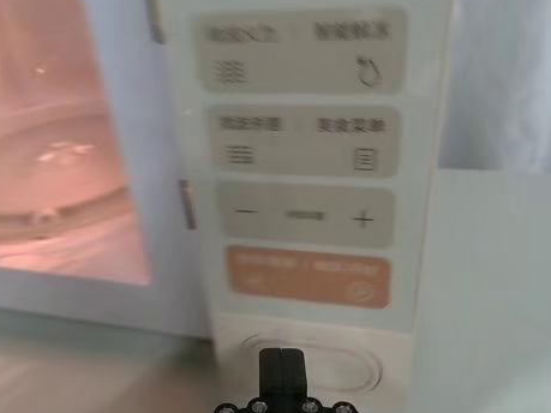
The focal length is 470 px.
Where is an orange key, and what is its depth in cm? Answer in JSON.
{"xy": [306, 276], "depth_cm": 16.8}
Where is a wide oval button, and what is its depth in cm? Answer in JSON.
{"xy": [340, 369], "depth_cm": 19.0}
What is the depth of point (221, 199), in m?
0.159
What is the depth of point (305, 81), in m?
0.131
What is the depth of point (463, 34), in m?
0.424
